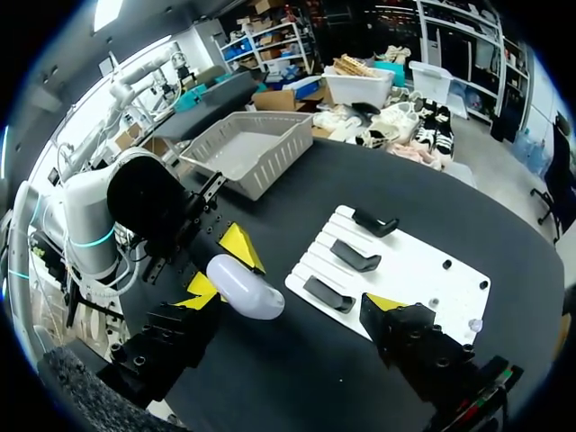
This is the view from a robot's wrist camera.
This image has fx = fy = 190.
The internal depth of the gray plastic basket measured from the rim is 0.081 m.
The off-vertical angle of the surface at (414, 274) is 89°.
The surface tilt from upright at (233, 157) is 89°.
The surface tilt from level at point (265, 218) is 0°.
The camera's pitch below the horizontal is 50°.
